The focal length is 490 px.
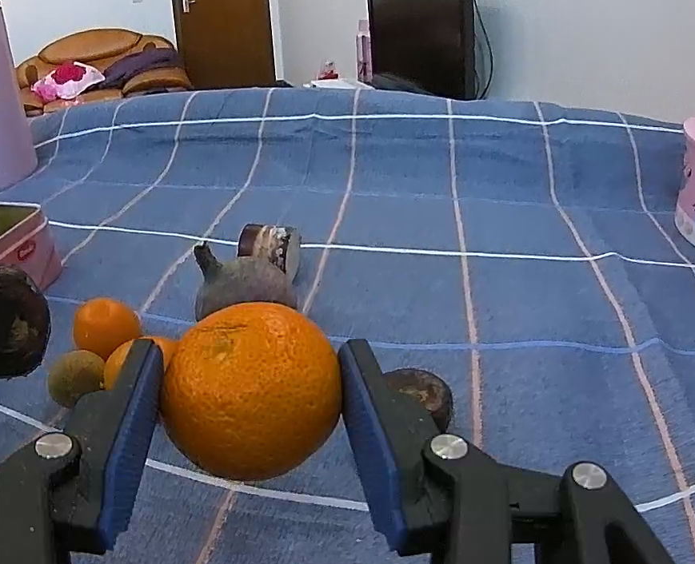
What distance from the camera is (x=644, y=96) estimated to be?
102.3 centimetres

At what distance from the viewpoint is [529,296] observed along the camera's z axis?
0.882ft

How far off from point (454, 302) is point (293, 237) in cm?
9.8

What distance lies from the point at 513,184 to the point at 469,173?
4.0 centimetres

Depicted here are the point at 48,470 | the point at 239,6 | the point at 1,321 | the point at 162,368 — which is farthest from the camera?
the point at 239,6

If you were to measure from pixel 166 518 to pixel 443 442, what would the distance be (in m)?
0.118

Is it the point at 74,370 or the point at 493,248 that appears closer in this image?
the point at 74,370

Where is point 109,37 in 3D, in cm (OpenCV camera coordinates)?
(-182.0, -191.7, 317.7)

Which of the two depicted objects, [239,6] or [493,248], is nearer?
[493,248]

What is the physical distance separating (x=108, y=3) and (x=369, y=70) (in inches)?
105.20

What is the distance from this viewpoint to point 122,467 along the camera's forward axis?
0.075 metres

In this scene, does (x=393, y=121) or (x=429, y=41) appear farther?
(x=429, y=41)

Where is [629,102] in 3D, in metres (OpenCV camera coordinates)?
(0.765, -0.428, 1.076)

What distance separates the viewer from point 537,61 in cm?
136.1

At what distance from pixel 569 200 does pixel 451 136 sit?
118mm

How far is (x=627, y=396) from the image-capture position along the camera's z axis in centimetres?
19.8

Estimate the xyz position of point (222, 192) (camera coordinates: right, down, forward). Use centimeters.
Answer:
(-10.4, -7.5, 39.9)

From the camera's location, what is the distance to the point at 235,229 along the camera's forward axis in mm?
340

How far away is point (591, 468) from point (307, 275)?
0.753 feet

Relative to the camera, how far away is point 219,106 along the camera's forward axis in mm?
457

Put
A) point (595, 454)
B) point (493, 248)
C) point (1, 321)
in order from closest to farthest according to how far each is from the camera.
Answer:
point (1, 321) → point (595, 454) → point (493, 248)

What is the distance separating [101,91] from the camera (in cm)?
278.4

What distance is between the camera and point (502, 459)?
0.177 m
